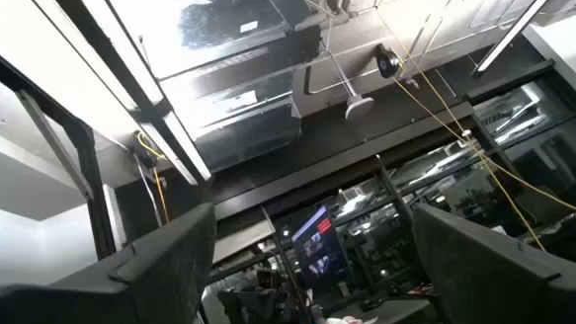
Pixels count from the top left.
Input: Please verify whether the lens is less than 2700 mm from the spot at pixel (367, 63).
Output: no
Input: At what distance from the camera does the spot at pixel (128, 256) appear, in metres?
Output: 0.069 m
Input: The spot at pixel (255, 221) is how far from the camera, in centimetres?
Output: 382.6 cm
